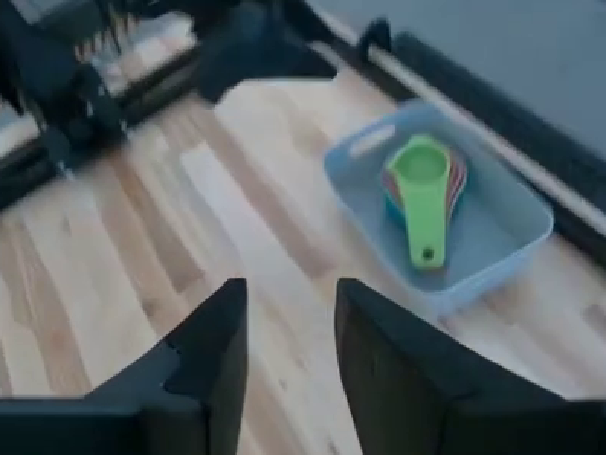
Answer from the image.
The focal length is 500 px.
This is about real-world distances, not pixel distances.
How far would I have to move to get from pixel (287,174) to pixel (14,214) in a straight line?

Around 40.4 cm.

How far would I have to move to get from pixel (315,206) to pixel (521,332) in a straight line?

Around 24.8 cm.

How far would I have to move to get from pixel (550,313) to pixel (515,203) in a straight line?

Around 10.6 cm.

Could you estimate how far pixel (539,55) is from the camera?

Around 175.7 cm.

